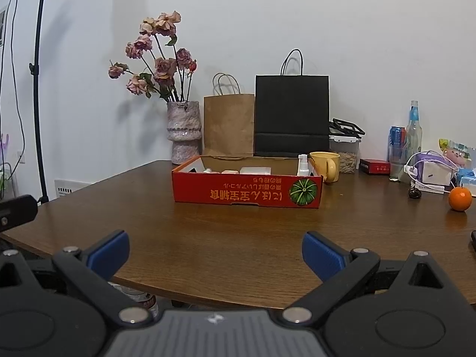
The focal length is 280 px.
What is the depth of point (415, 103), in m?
0.806
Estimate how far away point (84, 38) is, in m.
1.236
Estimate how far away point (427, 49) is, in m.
0.770
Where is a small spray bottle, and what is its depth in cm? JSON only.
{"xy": [303, 165], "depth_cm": 65.2}
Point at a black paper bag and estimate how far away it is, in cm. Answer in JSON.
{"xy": [291, 114], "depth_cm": 90.0}
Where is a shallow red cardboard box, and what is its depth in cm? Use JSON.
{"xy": [246, 193], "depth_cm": 59.3}
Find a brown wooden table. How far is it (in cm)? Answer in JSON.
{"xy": [253, 234], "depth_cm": 46.5}
